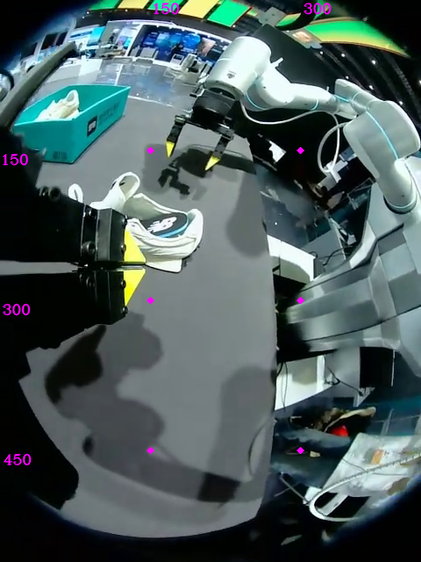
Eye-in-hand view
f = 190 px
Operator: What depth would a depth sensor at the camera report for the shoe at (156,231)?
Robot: Roughly 29.3 cm
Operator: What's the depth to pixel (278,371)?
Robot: Roughly 64.9 cm
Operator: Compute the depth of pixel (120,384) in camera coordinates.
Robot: Roughly 24.5 cm
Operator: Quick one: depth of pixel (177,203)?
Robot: Roughly 44.1 cm
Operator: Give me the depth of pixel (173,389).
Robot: Roughly 28.2 cm
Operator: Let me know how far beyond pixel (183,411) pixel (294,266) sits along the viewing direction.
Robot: Roughly 66.3 cm
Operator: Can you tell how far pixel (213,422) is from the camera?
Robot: Roughly 28.3 cm
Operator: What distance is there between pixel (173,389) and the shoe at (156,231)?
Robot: Roughly 27.8 cm
